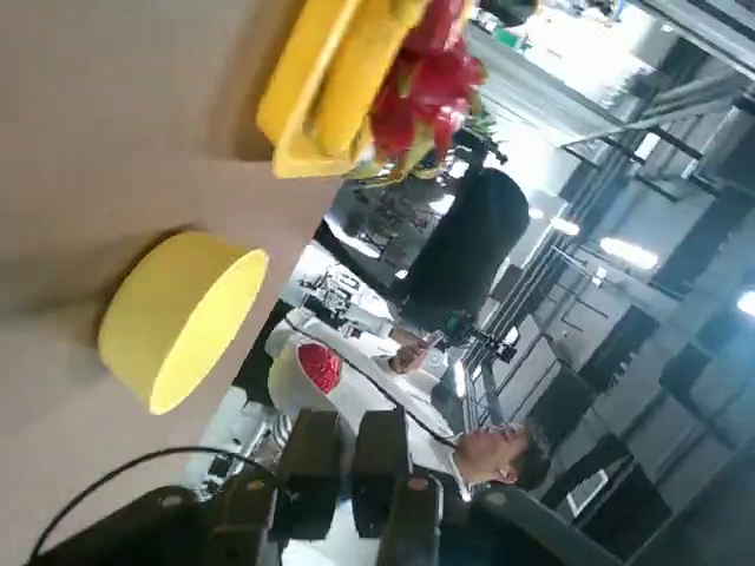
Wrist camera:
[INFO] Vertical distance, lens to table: 5 inches
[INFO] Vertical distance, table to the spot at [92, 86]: 0 inches
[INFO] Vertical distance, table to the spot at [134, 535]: 4 inches
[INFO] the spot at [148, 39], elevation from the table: 0 inches
